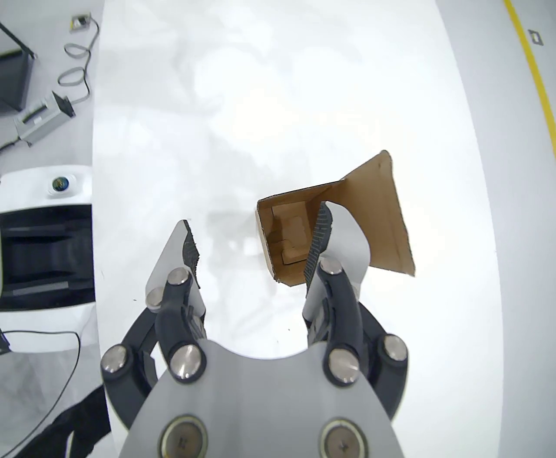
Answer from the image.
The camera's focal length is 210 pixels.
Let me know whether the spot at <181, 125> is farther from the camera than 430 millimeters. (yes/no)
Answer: No.
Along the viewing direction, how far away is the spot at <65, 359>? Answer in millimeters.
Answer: 900 millimeters.
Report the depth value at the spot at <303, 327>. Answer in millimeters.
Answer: 282 millimeters.
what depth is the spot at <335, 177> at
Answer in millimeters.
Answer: 303 millimeters.
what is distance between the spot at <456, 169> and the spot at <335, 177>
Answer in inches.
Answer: 7.9 inches.
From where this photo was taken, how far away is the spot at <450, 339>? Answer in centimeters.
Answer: 28.5 centimeters.
